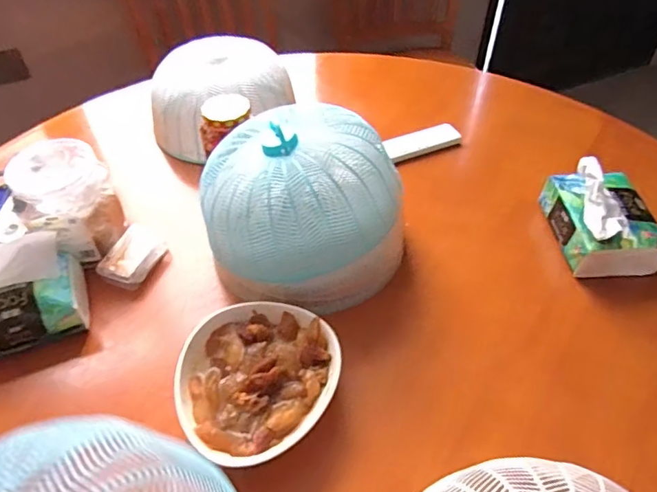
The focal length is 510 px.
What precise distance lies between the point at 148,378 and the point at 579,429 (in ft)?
1.455

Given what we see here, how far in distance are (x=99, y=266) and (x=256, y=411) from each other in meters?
0.286

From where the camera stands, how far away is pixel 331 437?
1.676 feet

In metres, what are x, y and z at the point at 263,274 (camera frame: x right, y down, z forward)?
(-0.073, 0.032, 0.566)

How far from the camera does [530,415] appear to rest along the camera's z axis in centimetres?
51.4

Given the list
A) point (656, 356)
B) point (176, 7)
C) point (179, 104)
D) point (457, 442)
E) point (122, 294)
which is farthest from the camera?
point (176, 7)

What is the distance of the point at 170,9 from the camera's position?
4.529ft

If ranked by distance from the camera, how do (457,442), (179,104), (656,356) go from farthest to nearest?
(179,104) → (656,356) → (457,442)

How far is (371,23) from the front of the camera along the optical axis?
1566 millimetres

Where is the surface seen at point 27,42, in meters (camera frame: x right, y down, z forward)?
(-0.974, -0.661, 1.607)

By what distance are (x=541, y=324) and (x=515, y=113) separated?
0.428m

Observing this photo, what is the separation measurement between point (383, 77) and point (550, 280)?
484mm

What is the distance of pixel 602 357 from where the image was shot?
564 millimetres

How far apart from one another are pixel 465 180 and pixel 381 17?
986 millimetres

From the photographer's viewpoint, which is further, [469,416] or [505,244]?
[505,244]

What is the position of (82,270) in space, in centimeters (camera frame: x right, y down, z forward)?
(-31.3, 3.1, 63.4)

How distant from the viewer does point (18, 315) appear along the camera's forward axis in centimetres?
54.7

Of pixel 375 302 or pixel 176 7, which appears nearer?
pixel 375 302

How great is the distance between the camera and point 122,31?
5.530ft

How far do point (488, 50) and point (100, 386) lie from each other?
1803mm

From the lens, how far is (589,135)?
32.61 inches

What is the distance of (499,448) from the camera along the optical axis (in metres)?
0.489

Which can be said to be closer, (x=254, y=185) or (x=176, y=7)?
(x=254, y=185)
